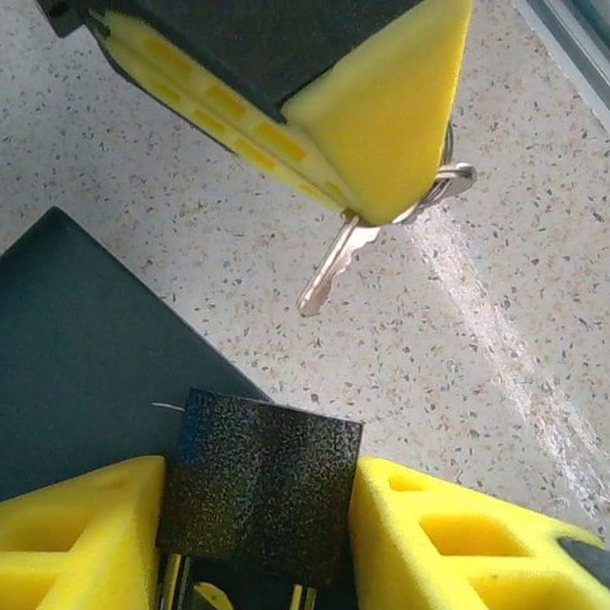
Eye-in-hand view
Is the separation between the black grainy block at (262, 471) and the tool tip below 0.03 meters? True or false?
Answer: true
